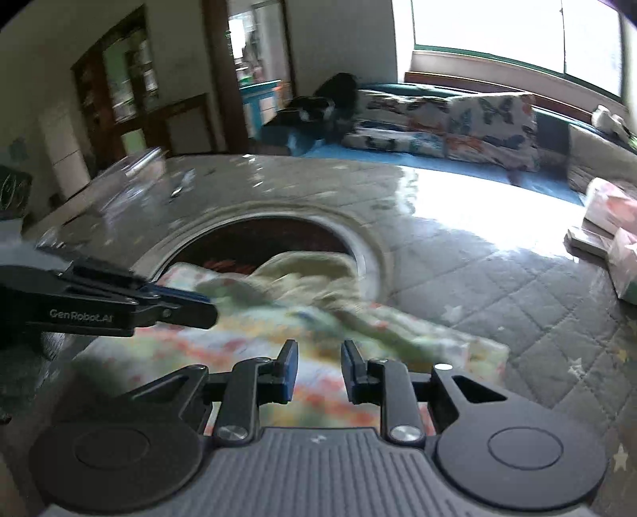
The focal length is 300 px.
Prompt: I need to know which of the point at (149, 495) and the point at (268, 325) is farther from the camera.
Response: the point at (268, 325)

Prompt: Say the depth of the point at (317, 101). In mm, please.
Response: 1415 mm

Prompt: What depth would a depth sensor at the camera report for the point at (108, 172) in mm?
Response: 507 mm

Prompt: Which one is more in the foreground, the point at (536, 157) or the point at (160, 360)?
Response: the point at (160, 360)

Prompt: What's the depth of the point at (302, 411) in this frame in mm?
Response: 171 mm

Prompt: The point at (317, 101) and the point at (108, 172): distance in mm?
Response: 1248 mm

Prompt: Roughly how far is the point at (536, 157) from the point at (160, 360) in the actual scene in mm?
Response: 1934 mm

